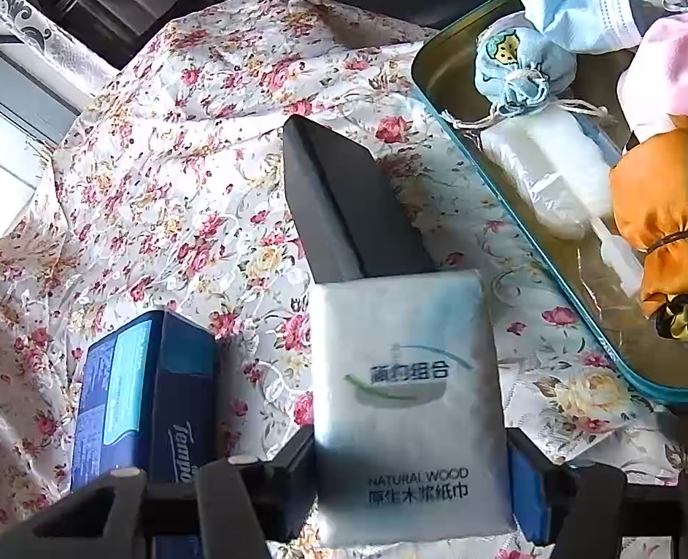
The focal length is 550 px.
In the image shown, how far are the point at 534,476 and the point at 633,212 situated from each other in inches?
5.52

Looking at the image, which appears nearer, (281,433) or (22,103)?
(281,433)

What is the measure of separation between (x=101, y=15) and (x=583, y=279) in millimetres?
893

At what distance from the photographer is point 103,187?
61.4 centimetres

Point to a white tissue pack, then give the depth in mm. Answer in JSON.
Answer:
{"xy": [406, 395], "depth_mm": 129}

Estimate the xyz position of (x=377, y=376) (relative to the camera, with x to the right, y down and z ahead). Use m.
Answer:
(0.008, 0.024, 0.131)

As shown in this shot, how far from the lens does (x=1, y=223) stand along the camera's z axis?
2462 mm

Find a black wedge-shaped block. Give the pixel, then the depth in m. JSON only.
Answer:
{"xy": [342, 205], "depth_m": 0.255}

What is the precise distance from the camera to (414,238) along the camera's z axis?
283mm

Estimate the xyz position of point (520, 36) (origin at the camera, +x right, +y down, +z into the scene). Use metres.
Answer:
(0.091, -0.132, 0.261)

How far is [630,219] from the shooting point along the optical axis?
199mm

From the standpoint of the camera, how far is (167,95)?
0.57 m

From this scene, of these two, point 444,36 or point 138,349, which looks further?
point 444,36

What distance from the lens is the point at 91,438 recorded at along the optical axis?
301mm

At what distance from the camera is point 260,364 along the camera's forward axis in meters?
0.32

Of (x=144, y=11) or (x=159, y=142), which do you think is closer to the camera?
(x=159, y=142)

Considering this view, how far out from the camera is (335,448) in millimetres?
129

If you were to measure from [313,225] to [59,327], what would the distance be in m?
0.36

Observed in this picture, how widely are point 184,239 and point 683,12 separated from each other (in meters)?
0.39
